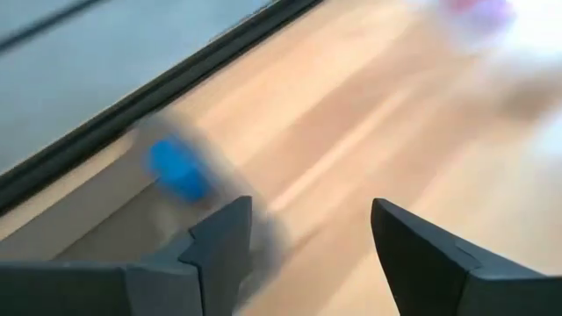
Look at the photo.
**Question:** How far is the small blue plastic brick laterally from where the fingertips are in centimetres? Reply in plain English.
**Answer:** Maybe 9.4 centimeters to the left.

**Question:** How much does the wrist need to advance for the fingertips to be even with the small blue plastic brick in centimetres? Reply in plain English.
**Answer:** Close to 11.2 centimeters.

